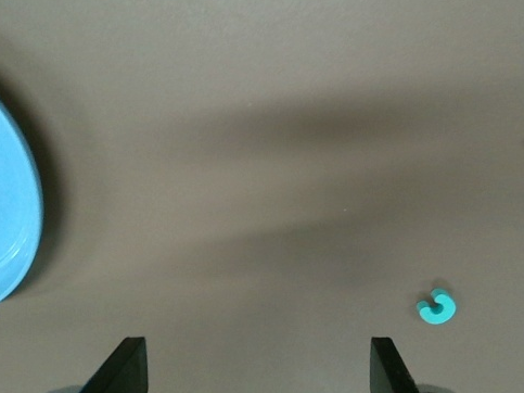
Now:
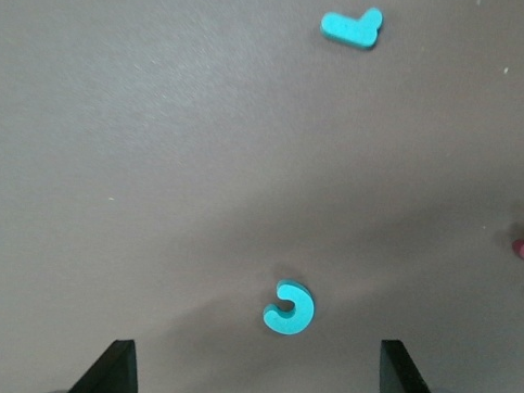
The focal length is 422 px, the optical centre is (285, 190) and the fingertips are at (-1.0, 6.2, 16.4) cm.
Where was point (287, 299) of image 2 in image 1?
[439, 302]
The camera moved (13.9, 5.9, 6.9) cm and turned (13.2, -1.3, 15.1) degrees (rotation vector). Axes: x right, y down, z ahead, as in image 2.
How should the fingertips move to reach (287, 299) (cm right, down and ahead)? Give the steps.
Match in image 1: (439, 302)
Lens distortion: small
With the camera's turn undone = (439, 302) rotated by (-13.2, 1.3, -15.1) degrees = (503, 364)
Parallax in x = 503 - 287 = 216 px
Pixels from centre = 503 - 285 = 218 px
Depth = (focal length * move right - pixels from centre * move ahead) / parallax = (422 * 13.9 - 218 * 6.9) / 216 = (5865.8 - 1504.2) / 216 = 4361.6 / 216 = 20.2 cm
Right of the camera = (x - centre x) * depth / focal length = (287 - 285) * 20.2 / 422 = 0.1 cm
Down from the camera = (y - centre y) * depth / focal length = (299 - 190) * 20.2 / 422 = 5.2 cm
Offset = (right, down, depth) - fingertips = (0.1, 5.2, 20.2) - (-1.0, 6.2, 16.4) = (1.1, -1.0, 3.8) cm
If I closed now, would that point be between the fingertips? no
